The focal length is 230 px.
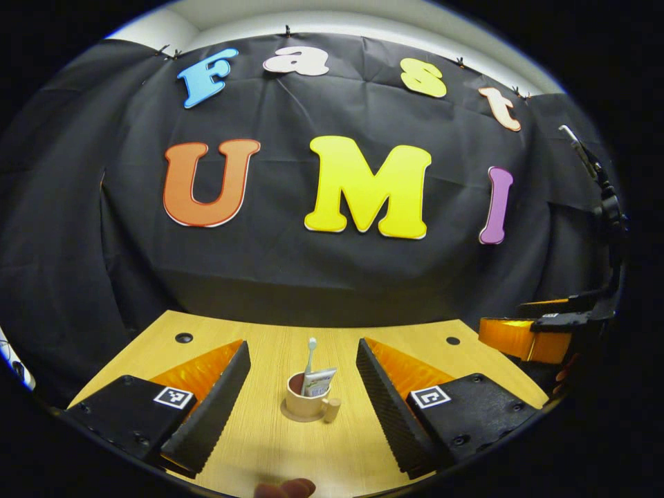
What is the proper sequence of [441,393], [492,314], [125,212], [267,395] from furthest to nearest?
[492,314] → [125,212] → [267,395] → [441,393]

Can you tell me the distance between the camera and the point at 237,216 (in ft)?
1.77

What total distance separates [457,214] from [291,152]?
523mm

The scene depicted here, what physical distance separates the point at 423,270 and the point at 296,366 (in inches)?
18.62

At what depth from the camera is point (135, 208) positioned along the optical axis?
1.520 ft

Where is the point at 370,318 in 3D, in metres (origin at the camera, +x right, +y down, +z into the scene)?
(0.123, 0.242, 0.649)

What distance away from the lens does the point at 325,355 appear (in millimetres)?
506

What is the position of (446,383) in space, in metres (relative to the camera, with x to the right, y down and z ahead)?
(0.054, 0.067, 0.072)

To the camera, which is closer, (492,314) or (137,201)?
(137,201)

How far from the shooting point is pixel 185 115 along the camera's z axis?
17.68 inches

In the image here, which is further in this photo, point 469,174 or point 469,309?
point 469,309

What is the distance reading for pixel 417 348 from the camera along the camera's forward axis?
21.58 inches

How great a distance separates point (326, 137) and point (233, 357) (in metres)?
0.59

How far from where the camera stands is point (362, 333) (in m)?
0.62

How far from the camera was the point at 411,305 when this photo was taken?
0.66 m

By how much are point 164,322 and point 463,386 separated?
72.4 centimetres

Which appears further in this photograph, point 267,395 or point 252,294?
point 252,294

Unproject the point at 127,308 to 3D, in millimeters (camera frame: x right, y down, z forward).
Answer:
(-714, 236, 502)

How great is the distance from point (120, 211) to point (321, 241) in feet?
2.14

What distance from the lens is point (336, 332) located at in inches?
24.19

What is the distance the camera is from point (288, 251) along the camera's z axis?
22.68 inches

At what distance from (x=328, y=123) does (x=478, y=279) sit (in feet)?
2.42

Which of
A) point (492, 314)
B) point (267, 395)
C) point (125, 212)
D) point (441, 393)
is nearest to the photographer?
point (441, 393)
